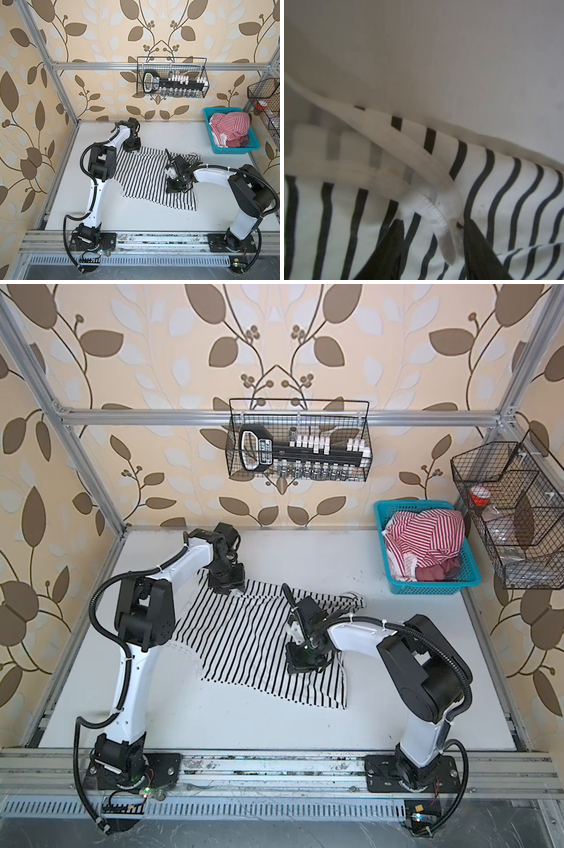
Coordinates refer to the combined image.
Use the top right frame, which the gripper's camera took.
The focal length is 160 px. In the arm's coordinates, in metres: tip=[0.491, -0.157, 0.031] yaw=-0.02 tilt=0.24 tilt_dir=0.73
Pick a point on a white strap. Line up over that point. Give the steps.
White strap: pixel (443, 233)
Where the gripper would land: (433, 230)
Gap right in the picture ≈ 0.006 m
Gap up in the picture ≈ 0.000 m
Picture right, in the arm's axes = (cos(yaw), sin(yaw)) = (cos(-0.02), sin(-0.02)) = (1.000, -0.020)
Picture up, in the arm's axes = (-sin(yaw), cos(yaw)) = (0.020, 1.000)
Move = gap right × picture right + gap up × picture up = 0.006 × (1.000, -0.020) + 0.000 × (0.020, 1.000) = (0.006, 0.000) m
Target = tip + move = (0.491, -0.157) + (0.006, 0.000) = (0.497, -0.157) m
Distance to move = √(0.006² + 0.000²) = 0.006 m
Lined up before the move (within 0.02 m)? 0.006 < 0.02, so yes
